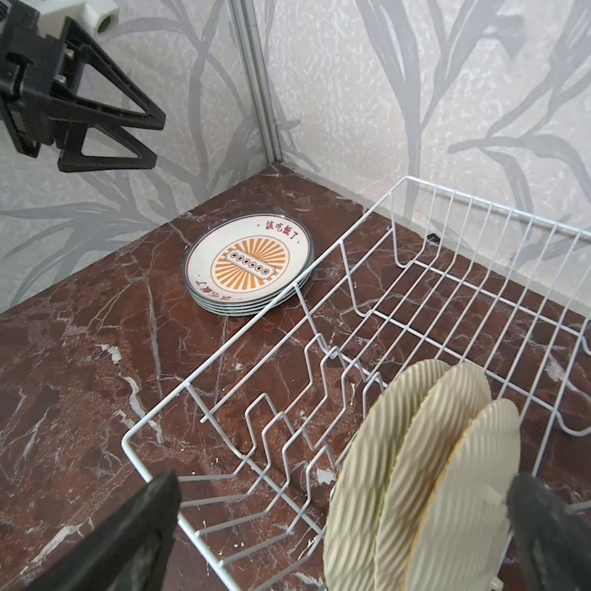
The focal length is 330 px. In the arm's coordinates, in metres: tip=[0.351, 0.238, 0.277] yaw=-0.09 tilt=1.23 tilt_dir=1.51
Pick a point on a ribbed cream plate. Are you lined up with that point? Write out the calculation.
Ribbed cream plate: pixel (356, 497)
Going straight down, the gripper lands at: (360, 569)
Offset right in the image ≈ -0.001 m
Offset up in the image ≈ 0.029 m
Image right, in the arm's axes = (cos(yaw), sin(yaw)) = (cos(-0.09), sin(-0.09)) = (0.996, -0.090)
Image up, in the arm's axes = (-sin(yaw), cos(yaw)) = (0.090, 0.996)
Move = offset right × image right + offset up × image up = -0.001 × (0.996, -0.090) + 0.029 × (0.090, 0.996) = (0.002, 0.029) m
New position = tip + move = (0.351, 0.238) + (0.002, 0.029) = (0.353, 0.267) m
Distance to move = √(0.002² + 0.029²) = 0.029 m
Lined up (within 0.02 m)? 0.029 ≥ 0.02, so no
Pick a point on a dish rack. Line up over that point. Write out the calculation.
Dish rack: pixel (454, 278)
Going straight down, the gripper lands at: (360, 569)
Offset right in the image ≈ 0.147 m
Offset up in the image ≈ 0.332 m
Image right, in the arm's axes = (cos(yaw), sin(yaw)) = (cos(-0.09), sin(-0.09)) = (0.996, -0.090)
Image up, in the arm's axes = (-sin(yaw), cos(yaw)) = (0.090, 0.996)
Move = offset right × image right + offset up × image up = 0.147 × (0.996, -0.090) + 0.332 × (0.090, 0.996) = (0.176, 0.317) m
New position = tip + move = (0.351, 0.238) + (0.176, 0.317) = (0.527, 0.555) m
Distance to move = √(0.176² + 0.317²) = 0.363 m
Lined up before moving (within 0.02 m)? 0.363 ≥ 0.02, so no
